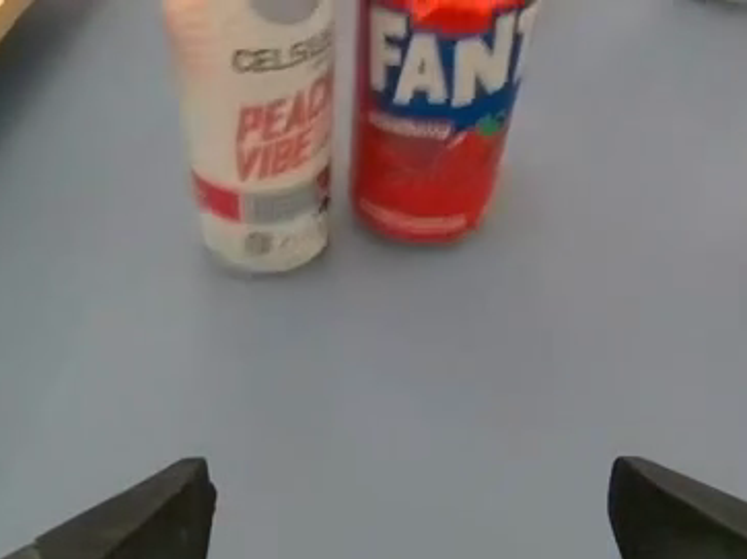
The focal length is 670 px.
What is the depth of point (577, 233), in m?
0.335
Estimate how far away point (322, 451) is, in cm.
25.7
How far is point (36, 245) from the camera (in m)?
0.310
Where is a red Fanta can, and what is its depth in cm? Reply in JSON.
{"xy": [441, 48], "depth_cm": 23.6}
